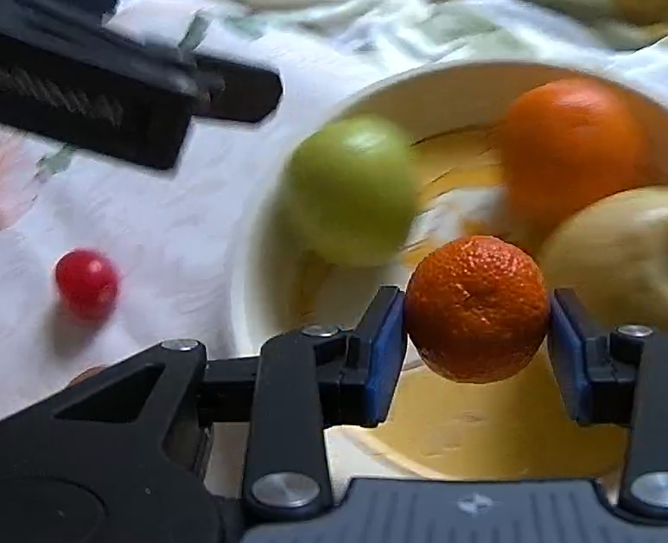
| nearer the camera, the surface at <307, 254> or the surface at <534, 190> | the surface at <534, 190> |
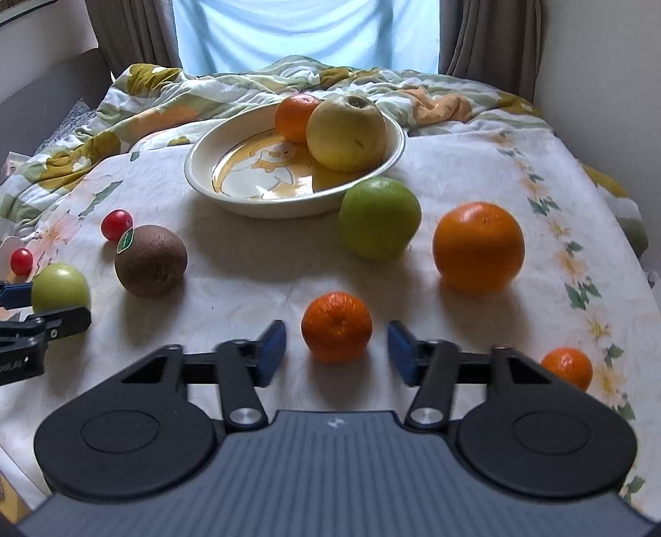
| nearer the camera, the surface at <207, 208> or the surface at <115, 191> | the surface at <207, 208> |
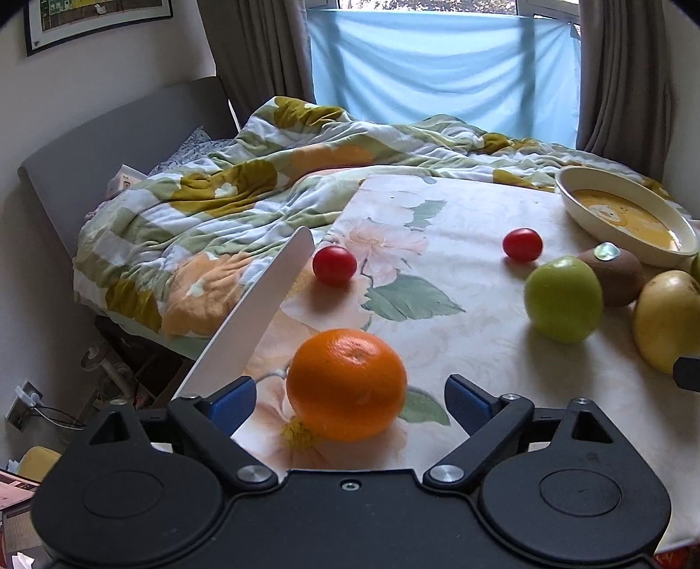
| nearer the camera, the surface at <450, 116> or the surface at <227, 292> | the surface at <227, 292> |
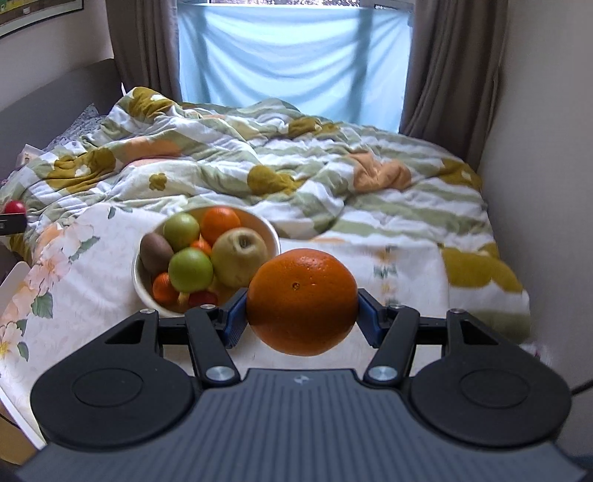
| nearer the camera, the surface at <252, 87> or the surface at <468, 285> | the surface at <468, 285> |
